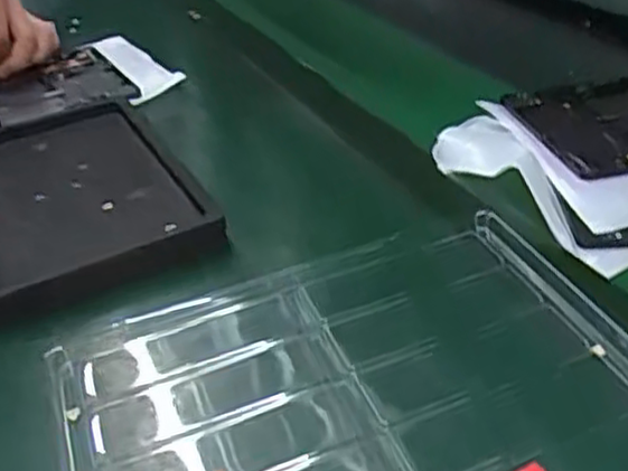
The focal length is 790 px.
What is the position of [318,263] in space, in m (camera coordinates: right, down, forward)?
(0.003, 0.017, 0.488)

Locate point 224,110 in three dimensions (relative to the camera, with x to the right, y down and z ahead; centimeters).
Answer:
(-11.6, -16.4, 104.3)

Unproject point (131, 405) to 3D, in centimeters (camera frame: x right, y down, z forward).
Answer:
(-9.3, 8.7, 41.9)

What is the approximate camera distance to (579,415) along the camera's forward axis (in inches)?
14.29

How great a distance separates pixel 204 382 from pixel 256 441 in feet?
0.18

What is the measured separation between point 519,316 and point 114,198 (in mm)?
311

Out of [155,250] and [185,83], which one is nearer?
[155,250]

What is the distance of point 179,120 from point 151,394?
0.43 metres

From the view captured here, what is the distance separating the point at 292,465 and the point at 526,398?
0.11 m

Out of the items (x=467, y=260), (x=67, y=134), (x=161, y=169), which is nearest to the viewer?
(x=467, y=260)

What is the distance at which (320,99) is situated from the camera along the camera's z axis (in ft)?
3.01

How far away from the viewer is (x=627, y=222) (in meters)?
0.50

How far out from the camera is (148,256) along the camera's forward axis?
20.17 inches

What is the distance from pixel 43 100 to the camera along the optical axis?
80.1cm

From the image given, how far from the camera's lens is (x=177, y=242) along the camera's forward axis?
0.52m

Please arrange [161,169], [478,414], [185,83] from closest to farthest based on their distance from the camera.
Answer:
[478,414], [161,169], [185,83]

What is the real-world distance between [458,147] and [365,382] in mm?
248

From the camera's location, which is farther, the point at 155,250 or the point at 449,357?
the point at 155,250

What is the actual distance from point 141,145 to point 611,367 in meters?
0.40

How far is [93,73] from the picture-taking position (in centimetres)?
85.6

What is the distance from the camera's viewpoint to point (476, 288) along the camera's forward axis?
0.46 metres

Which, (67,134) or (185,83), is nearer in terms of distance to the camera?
(67,134)

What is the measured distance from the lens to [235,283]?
0.49 m
